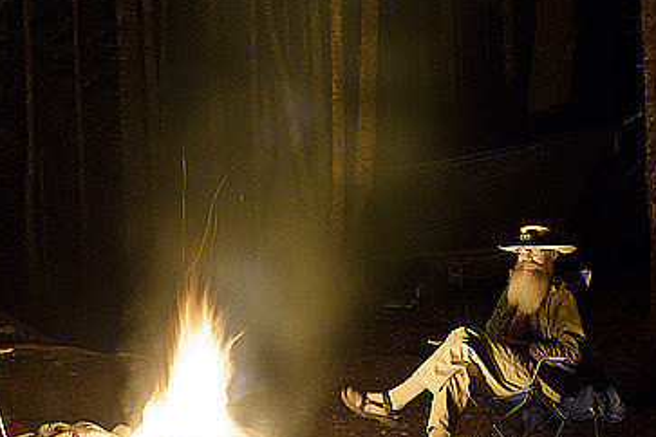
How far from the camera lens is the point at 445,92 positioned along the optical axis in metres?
15.7

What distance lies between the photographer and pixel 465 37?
18403 mm

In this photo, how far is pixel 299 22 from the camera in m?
14.3

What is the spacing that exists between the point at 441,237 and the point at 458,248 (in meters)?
0.18

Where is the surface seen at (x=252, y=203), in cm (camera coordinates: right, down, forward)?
(-111, -23, 1267)

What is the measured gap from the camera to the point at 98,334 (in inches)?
364

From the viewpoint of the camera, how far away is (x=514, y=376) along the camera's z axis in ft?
12.5

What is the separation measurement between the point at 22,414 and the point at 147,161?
577cm

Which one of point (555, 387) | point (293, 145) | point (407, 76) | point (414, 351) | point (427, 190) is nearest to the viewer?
point (555, 387)

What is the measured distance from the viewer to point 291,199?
10.3m

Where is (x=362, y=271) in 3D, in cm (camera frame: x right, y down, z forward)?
(33, 52, 846)

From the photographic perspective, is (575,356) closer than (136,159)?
Yes

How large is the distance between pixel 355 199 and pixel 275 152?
3.70 metres

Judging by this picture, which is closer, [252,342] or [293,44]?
[252,342]

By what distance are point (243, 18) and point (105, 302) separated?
224 inches

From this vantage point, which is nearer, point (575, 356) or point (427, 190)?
point (575, 356)

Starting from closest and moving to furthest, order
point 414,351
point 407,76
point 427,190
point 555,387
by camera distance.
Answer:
point 555,387
point 414,351
point 427,190
point 407,76

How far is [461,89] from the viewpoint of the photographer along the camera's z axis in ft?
55.0

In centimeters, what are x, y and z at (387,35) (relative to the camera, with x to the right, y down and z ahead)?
(120, -372, 1768)

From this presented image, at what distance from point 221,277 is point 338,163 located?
2569 mm

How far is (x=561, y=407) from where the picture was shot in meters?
3.82

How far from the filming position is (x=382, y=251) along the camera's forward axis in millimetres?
7887

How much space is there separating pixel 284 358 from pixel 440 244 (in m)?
2.06
